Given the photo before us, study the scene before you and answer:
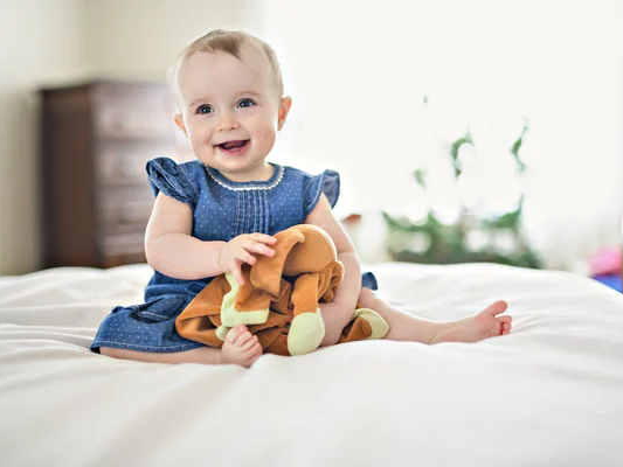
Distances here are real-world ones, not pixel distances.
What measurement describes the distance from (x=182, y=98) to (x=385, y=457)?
774mm

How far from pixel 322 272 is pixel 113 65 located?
4218mm

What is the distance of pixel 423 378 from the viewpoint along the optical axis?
0.90m

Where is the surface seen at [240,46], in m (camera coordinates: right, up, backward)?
(-0.12, 0.31, -1.28)

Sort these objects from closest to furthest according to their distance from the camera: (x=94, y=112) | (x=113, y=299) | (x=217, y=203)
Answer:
(x=217, y=203) < (x=113, y=299) < (x=94, y=112)

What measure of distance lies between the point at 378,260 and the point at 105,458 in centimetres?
383

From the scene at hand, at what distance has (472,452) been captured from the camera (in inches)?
28.8

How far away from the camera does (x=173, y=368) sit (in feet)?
3.28

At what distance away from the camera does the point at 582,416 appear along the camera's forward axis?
81cm

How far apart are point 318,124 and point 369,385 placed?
148 inches

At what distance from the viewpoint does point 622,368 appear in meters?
0.98

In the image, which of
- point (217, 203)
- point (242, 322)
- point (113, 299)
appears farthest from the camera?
point (113, 299)

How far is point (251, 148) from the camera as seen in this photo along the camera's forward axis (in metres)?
1.31

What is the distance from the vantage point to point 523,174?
13.9 feet

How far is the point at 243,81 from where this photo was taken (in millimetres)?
1271

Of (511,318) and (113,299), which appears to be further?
(113,299)

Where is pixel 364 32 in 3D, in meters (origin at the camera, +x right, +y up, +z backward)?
(0.30, 1.15, -4.43)

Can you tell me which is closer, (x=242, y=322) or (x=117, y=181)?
(x=242, y=322)

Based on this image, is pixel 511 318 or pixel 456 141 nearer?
pixel 511 318

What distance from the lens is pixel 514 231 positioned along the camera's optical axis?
416 cm

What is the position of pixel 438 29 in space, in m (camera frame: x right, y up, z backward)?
(0.71, 1.14, -4.32)

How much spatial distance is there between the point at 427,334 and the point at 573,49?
335 cm

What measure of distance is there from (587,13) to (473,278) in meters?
2.99
